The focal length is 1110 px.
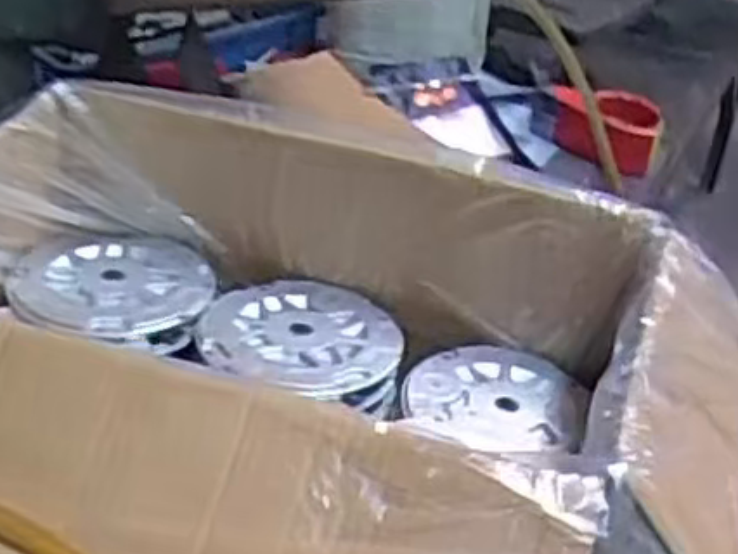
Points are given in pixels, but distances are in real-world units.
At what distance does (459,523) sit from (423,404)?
0.685 ft

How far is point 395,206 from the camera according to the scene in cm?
76.2

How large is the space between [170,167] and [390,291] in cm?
18.1

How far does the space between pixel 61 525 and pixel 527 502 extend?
221 millimetres

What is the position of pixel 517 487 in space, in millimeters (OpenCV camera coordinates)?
(69, 98, 518)

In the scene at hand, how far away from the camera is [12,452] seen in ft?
1.81

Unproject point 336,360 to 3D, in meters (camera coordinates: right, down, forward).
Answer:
(-0.021, 0.055, 0.742)

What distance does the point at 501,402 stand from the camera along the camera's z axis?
0.74 metres

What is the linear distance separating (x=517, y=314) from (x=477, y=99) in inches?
16.37

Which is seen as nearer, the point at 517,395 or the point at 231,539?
the point at 231,539

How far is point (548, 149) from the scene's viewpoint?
46.64 inches

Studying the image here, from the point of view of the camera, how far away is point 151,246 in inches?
32.61

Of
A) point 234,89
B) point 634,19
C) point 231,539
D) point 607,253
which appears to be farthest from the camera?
point 634,19

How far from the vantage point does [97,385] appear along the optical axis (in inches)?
22.21

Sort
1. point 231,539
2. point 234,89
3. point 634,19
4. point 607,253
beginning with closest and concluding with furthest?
point 231,539, point 607,253, point 234,89, point 634,19

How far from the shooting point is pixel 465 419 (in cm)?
71.7

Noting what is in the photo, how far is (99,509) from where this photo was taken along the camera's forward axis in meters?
0.55

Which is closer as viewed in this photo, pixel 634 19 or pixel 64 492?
pixel 64 492

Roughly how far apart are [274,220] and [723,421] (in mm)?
342

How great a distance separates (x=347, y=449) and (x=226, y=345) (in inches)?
8.88

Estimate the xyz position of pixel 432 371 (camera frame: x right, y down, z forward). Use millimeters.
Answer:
(43, 64, 756)

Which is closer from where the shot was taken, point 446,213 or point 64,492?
point 64,492

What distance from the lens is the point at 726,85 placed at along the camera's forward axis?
6.597 ft
